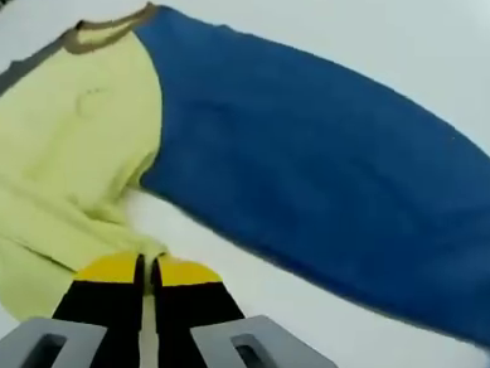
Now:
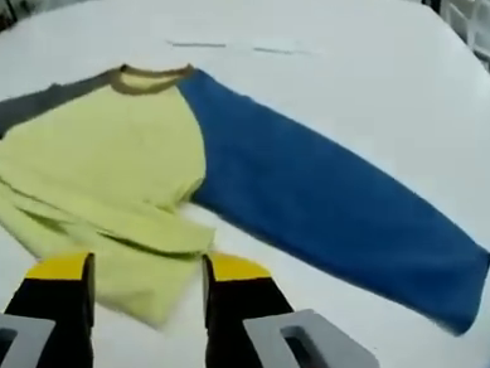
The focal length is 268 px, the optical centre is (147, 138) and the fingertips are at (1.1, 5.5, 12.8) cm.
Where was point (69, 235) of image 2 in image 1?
[3, 248]
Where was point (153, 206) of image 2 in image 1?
[76, 207]
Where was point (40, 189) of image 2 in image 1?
out of view
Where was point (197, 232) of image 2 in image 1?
[126, 239]
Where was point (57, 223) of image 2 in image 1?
out of view
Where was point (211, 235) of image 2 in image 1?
[157, 238]
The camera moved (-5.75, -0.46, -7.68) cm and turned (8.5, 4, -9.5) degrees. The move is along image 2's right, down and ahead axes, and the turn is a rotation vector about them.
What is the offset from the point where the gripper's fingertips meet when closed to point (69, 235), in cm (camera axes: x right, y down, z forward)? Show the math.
Match in image 1: (3, 248)
Lens distortion: too large to triangulate
Estimated depth: about 21.5 cm
Right of the camera: about -6.8 cm
Down from the camera: about 8.4 cm
Offset = (right, down, depth) - fingertips = (-6.8, 8.4, 21.5) - (1.1, 5.5, 12.8) = (-7.9, 2.9, 8.7) cm
Would closing now pinch that exact spot? no
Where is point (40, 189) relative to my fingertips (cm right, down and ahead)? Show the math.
Match in image 1: out of view, so can't triangulate
Estimated depth: about 26.9 cm
Right of the camera: about -11.5 cm
Down from the camera: about 5.5 cm
Offset = (right, down, depth) - fingertips = (-11.5, 5.5, 26.9) - (1.1, 5.5, 12.8) = (-12.6, 0.0, 14.1) cm
Would closing now pinch that exact spot? no
